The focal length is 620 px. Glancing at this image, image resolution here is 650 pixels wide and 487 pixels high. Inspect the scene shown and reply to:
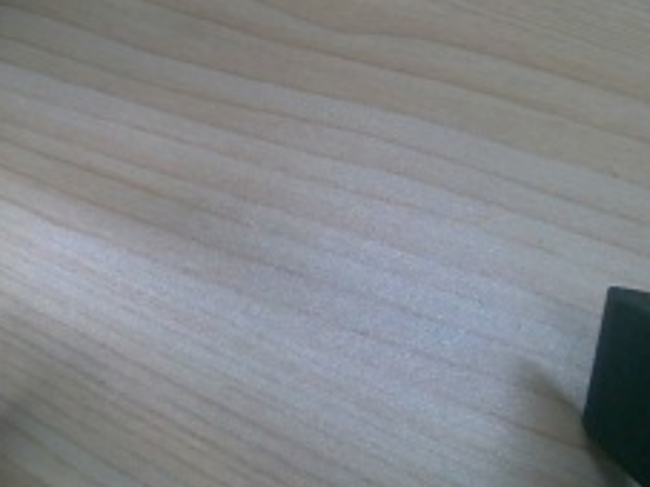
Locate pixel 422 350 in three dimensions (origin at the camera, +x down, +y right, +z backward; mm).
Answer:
(23, 20, -134)

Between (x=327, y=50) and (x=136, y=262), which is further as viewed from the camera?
(x=327, y=50)

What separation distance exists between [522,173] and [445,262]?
0.032 m

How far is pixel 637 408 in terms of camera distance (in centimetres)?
9.1

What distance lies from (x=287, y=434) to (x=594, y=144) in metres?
0.103

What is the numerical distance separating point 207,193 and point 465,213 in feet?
0.196

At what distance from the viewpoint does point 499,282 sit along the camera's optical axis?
0.471ft

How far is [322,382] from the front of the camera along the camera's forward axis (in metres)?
0.129

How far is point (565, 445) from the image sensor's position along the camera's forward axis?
0.128 meters

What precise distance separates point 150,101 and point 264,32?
38 mm

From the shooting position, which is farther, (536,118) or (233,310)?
(536,118)

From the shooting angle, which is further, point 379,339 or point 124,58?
point 124,58

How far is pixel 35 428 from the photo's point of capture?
11.7cm

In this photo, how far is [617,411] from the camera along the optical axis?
9.5 cm

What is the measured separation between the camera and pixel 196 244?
140 millimetres

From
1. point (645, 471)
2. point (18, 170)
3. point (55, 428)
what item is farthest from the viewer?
point (18, 170)

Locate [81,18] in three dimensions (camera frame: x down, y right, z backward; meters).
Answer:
(-0.064, -0.068, -0.169)

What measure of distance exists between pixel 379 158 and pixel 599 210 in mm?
51

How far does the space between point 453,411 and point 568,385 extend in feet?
0.080

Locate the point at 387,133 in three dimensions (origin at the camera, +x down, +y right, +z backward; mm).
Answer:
(-27, 15, -160)

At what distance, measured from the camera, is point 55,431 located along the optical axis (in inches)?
4.61

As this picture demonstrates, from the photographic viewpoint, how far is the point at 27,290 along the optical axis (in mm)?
130

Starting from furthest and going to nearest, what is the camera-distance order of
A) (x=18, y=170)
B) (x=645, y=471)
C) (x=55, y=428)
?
(x=18, y=170), (x=55, y=428), (x=645, y=471)
